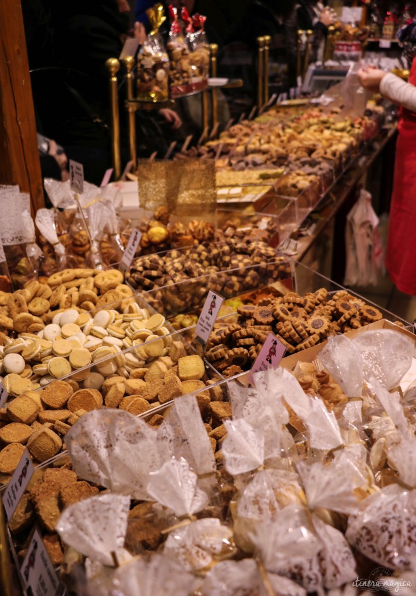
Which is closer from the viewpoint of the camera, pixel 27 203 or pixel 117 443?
pixel 117 443

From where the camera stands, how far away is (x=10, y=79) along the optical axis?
1948 millimetres

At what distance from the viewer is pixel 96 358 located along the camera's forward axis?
152 cm

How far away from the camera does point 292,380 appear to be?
1.11m

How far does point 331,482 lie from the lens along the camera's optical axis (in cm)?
90

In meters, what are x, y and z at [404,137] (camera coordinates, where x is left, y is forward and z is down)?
(-1.01, 2.79, -0.83)

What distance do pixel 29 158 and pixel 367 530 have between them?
179cm

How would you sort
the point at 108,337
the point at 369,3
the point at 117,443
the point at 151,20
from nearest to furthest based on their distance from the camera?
1. the point at 117,443
2. the point at 108,337
3. the point at 151,20
4. the point at 369,3

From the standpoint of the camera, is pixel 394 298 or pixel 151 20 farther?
pixel 394 298

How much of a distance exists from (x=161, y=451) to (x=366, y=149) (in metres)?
3.70

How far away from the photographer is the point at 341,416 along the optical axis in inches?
46.3

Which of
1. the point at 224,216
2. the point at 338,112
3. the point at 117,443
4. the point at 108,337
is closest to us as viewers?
the point at 117,443

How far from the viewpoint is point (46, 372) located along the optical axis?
1.49 metres

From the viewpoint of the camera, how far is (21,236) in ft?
6.41

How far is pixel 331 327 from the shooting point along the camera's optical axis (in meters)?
1.61

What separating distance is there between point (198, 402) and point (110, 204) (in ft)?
3.82

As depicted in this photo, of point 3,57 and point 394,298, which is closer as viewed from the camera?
point 3,57

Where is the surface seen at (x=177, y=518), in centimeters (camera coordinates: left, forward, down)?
(5, 95, 39)

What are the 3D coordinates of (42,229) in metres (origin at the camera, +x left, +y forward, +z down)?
(0.62, 2.03, -0.26)

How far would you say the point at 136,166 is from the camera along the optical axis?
10.7 ft

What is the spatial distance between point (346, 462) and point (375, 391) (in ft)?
0.55

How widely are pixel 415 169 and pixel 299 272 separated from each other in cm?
124

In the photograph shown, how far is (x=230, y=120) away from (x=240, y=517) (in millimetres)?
3933
